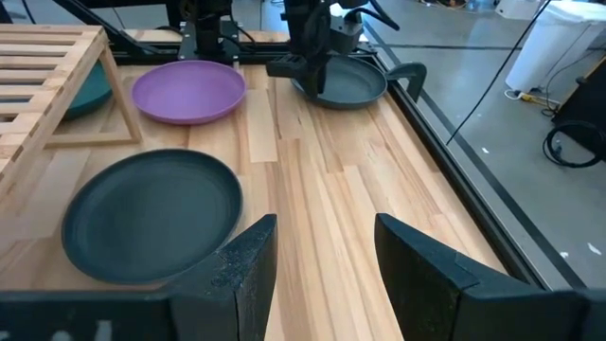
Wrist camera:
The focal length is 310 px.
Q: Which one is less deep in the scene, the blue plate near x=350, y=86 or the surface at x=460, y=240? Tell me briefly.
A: The nearer one is the surface at x=460, y=240.
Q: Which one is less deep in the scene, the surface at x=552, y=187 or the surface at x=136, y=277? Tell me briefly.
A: The nearer one is the surface at x=136, y=277.
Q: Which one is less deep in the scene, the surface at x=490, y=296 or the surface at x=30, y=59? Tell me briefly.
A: The nearer one is the surface at x=490, y=296.
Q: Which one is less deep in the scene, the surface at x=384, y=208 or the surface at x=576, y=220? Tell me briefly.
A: The nearer one is the surface at x=384, y=208.
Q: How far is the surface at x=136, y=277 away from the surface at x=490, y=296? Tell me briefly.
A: ~0.340 metres
